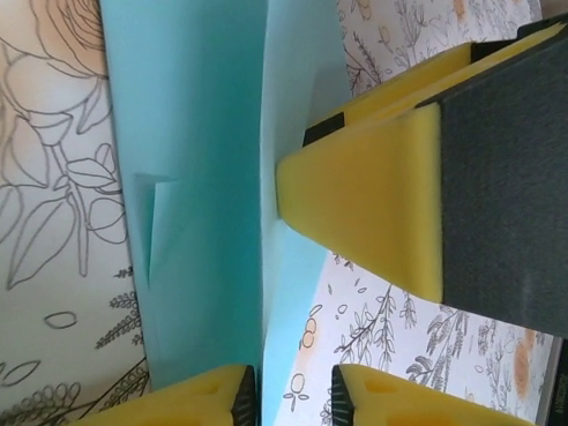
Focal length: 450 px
(1) Can you tell me whether the paper at (x=195, y=172) or the point at (x=5, y=261) is closer to the camera?
Solution: The point at (x=5, y=261)
(2) Which is farther away in this picture, the point at (x=258, y=169) or the point at (x=491, y=124)?
Solution: The point at (x=258, y=169)
(3) Of the point at (x=1, y=237) and the point at (x=309, y=418), which sits deeper in the scene?
Solution: The point at (x=309, y=418)
